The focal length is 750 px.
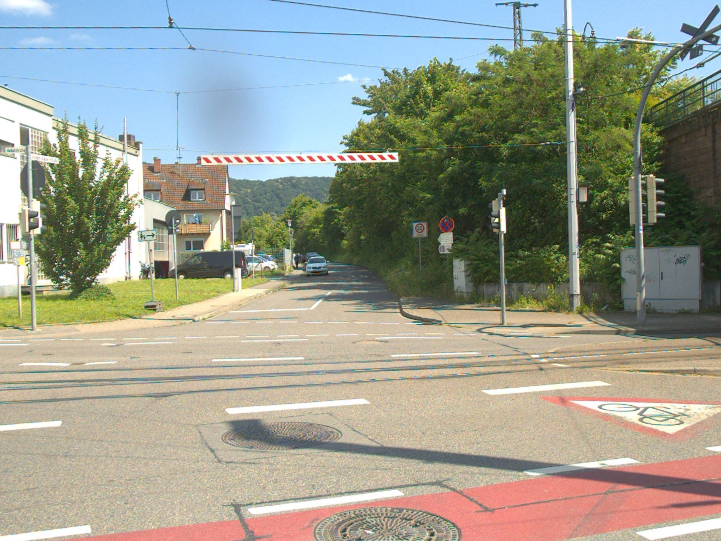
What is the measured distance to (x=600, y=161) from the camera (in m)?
22.7

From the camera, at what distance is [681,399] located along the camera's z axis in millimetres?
8028

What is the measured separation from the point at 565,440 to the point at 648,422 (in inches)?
44.2

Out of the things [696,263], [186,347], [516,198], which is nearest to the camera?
[186,347]

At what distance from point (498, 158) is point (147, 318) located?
13780 mm

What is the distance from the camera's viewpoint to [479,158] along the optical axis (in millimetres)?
27752

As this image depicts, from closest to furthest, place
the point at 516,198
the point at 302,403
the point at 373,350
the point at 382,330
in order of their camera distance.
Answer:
the point at 302,403, the point at 373,350, the point at 382,330, the point at 516,198

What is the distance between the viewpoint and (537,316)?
2064 cm

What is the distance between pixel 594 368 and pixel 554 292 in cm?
1352

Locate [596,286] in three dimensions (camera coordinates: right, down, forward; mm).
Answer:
(7070, 475, 22433)

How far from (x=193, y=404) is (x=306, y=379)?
1970 mm

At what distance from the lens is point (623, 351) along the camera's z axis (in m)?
11.8

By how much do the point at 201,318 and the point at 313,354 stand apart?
10.1 m

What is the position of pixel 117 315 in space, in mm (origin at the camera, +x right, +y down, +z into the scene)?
(-6898, 1215, 21254)

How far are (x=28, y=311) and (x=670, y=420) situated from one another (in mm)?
19060

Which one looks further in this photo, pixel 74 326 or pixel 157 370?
pixel 74 326

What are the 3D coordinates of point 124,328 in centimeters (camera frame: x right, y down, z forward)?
(-618, 145, 1965)

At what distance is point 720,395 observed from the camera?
322 inches

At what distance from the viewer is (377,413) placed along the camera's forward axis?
736 centimetres

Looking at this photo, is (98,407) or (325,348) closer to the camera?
(98,407)

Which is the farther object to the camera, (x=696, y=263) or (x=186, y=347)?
(x=696, y=263)

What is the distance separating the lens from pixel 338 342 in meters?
15.3

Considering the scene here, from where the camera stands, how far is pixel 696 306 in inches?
805
